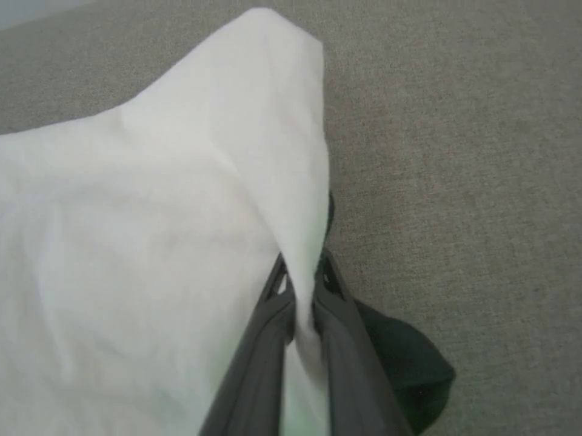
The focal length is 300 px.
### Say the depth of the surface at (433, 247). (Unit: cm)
approximately 14.1 centimeters

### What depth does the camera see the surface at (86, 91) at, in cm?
approximately 22.0 centimeters

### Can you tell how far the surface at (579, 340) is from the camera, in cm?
approximately 11.6 centimeters

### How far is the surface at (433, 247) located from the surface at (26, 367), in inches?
approximately 8.5 inches

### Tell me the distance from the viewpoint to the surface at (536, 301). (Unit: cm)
approximately 12.5 centimeters

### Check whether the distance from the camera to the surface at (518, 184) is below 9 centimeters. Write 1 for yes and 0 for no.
0

